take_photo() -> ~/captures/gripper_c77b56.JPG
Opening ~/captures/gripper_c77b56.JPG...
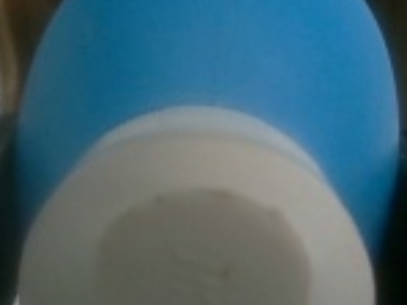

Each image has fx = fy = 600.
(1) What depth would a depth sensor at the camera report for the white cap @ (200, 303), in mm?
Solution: 64
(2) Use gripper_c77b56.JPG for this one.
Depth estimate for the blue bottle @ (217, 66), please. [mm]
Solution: 75
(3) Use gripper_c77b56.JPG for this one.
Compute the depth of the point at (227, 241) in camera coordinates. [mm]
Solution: 62
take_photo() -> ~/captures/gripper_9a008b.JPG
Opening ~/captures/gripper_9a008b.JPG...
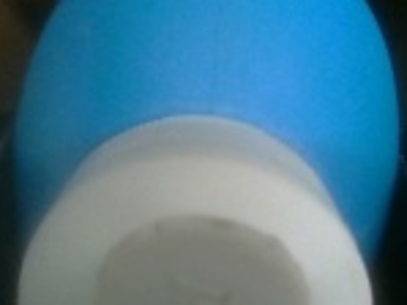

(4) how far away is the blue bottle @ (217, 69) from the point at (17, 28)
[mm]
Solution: 71
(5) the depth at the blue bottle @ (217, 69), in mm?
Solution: 73
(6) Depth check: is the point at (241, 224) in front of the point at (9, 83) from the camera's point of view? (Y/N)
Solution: Y.
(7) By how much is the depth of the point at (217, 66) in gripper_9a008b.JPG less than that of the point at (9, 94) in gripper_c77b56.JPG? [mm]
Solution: 54
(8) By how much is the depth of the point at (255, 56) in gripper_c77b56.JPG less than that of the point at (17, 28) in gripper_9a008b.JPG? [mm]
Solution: 50
